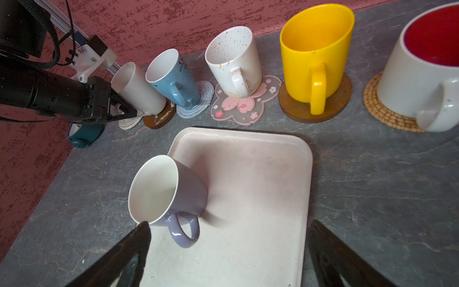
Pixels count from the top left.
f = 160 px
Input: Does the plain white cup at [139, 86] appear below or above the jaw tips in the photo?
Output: Above
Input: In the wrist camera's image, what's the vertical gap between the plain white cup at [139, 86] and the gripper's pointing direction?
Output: Up by 1.2 in
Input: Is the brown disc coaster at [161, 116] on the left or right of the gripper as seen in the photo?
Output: Left
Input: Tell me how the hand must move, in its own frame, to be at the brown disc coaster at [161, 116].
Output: Left by 6.7 in; down by 1.8 in; forward by 13.1 in
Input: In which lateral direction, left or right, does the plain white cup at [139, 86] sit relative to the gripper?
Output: Left
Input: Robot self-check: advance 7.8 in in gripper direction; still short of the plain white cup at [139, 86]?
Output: Yep
